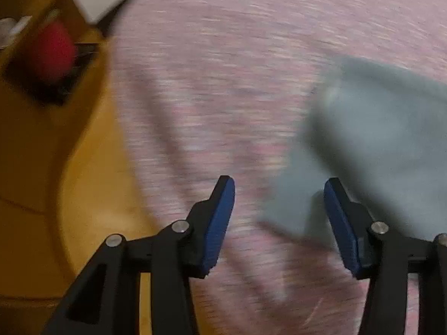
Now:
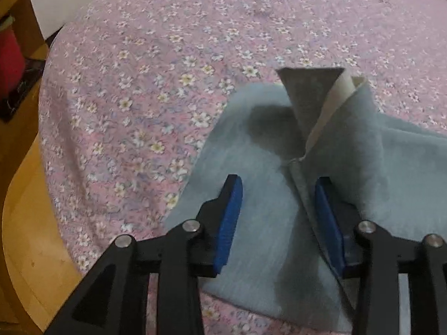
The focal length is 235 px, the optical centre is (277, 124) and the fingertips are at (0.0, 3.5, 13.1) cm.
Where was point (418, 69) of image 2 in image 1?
out of view
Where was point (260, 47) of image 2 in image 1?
[342, 22]
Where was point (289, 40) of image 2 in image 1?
[367, 15]
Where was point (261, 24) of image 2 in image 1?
out of view
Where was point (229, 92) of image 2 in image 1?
[323, 65]
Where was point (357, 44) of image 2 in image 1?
[423, 18]
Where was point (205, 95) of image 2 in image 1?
[299, 67]
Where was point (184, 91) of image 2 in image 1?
[278, 63]
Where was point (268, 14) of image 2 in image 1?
out of view
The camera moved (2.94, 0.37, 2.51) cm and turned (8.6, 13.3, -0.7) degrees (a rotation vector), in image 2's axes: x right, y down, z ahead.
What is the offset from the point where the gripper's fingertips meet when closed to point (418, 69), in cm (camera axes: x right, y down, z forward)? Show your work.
Same point in image 1: out of view, so can't triangulate
Depth by eye ≈ 27.0 cm
Right of the camera ≈ 19.1 cm
Down from the camera ≈ -7.5 cm
From the fingertips = (right, down, depth) - fingertips = (19.1, -7.5, 27.0) - (0.0, 3.5, 13.1) = (19.1, -11.0, 13.9) cm
Between the fingers? no
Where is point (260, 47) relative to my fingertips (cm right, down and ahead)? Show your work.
Same point in image 1: (342, 22)
Lens distortion: too large to triangulate
Depth by eye ≈ 21.3 cm
Right of the camera ≈ -1.6 cm
Down from the camera ≈ -7.2 cm
From the fingertips = (right, down, depth) - fingertips = (-1.6, -7.2, 21.3) - (0.0, 3.5, 13.1) = (-1.6, -10.7, 8.2) cm
Between the fingers? no
